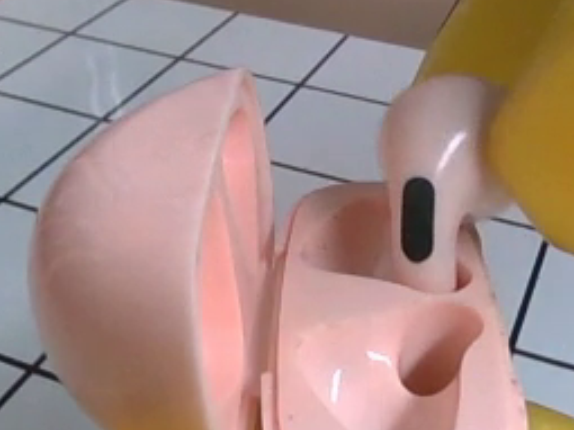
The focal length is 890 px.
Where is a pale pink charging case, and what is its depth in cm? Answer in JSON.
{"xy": [187, 334], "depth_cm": 6.7}
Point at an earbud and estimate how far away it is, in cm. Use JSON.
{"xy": [442, 183], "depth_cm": 8.4}
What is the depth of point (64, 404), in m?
0.390
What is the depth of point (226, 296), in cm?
7.5
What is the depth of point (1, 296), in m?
0.446
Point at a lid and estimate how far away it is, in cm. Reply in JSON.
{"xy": [151, 251], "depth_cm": 6.8}
